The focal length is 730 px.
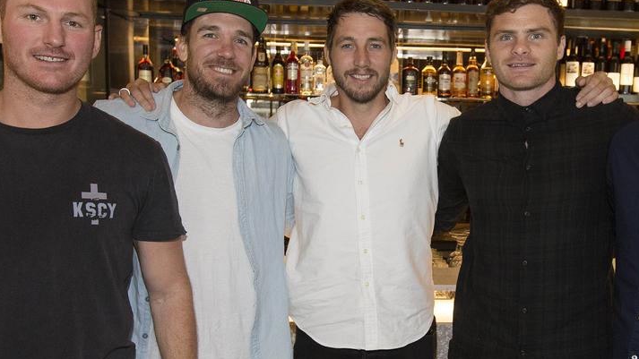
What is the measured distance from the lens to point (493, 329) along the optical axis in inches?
66.5

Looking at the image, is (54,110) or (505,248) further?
(505,248)

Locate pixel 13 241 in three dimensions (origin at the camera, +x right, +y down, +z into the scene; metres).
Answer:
(-0.52, 0.11, 1.28)

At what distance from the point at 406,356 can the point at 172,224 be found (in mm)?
754

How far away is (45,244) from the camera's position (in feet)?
4.23

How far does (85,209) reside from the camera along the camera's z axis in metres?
1.32

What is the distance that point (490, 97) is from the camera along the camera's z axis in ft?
13.5

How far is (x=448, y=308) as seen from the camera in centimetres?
256

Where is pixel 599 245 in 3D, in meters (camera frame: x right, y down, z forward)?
(0.65, 0.15, 1.64)

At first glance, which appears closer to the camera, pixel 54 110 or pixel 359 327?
pixel 54 110

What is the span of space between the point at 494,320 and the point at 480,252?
165mm

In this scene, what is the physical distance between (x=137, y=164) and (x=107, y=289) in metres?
0.24

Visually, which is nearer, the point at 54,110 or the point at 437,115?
the point at 54,110

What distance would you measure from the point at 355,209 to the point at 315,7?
218cm

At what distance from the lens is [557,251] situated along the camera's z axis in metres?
1.63

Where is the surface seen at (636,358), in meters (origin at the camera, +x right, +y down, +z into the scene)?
(0.61, 0.34, 1.35)

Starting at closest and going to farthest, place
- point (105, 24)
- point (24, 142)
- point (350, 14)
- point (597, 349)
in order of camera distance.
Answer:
point (24, 142)
point (597, 349)
point (350, 14)
point (105, 24)

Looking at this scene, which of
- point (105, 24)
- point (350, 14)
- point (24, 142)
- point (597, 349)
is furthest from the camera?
point (105, 24)

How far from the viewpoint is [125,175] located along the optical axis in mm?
1372

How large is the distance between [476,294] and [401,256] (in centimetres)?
23

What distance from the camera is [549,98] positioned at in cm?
174

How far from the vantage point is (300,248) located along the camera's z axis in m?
1.95

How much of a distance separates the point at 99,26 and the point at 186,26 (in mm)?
437
